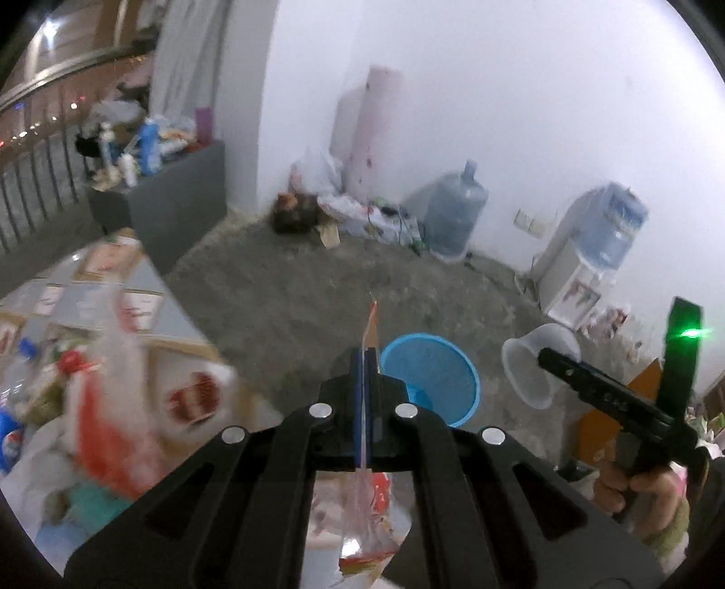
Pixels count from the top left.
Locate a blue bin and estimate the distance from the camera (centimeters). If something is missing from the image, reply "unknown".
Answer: (x=432, y=376), 71.7 cm
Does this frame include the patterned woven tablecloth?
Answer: No
